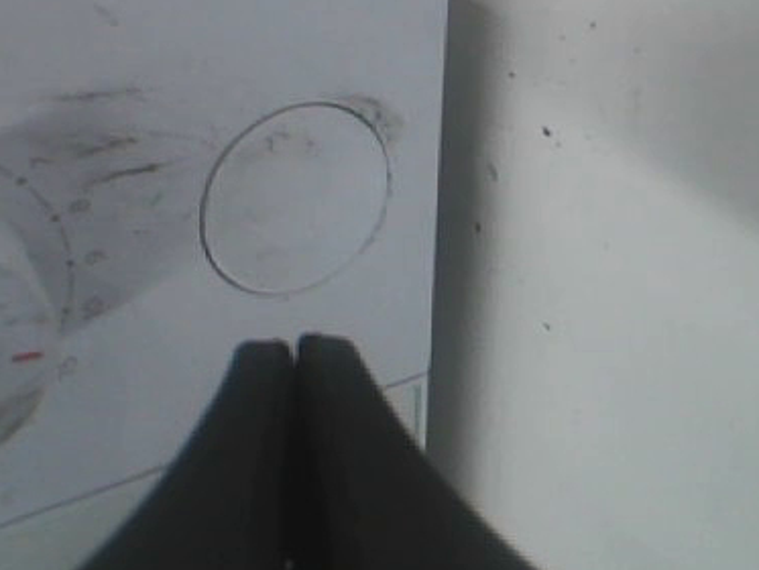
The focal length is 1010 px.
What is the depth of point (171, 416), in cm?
17.7
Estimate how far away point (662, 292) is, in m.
0.16
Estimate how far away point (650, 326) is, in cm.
16.7
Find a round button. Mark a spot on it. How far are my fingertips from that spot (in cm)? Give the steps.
Where the fingertips would meet: at (290, 414), depth ≈ 12.0 cm
Round button: at (296, 198), depth ≈ 17.1 cm
Ahead = object depth - fingertip depth = 17.1 - 12.0 = 5.1 cm
Right of the fingertips ≈ 0.1 cm
Down from the fingertips ≈ -2.3 cm
Distance = sqrt(ahead^2 + right^2 + down^2) = sqrt(5.1^2 + 0.1^2 + (-2.3)^2) = 5.6 cm
